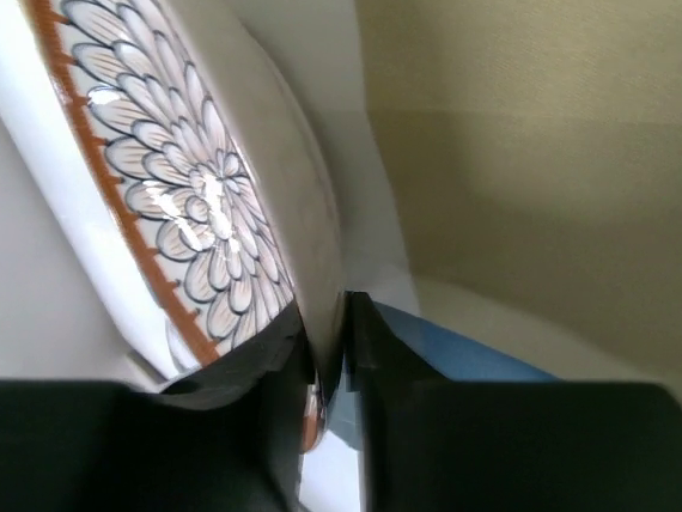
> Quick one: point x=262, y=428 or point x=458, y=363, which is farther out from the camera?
point x=458, y=363
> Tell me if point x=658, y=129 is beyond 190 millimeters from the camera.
nope
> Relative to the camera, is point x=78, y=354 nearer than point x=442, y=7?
nope
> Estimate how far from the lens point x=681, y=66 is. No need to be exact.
74 millimeters
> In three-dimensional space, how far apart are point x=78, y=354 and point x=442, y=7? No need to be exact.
785 millimeters
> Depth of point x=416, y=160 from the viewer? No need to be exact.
127 millimeters
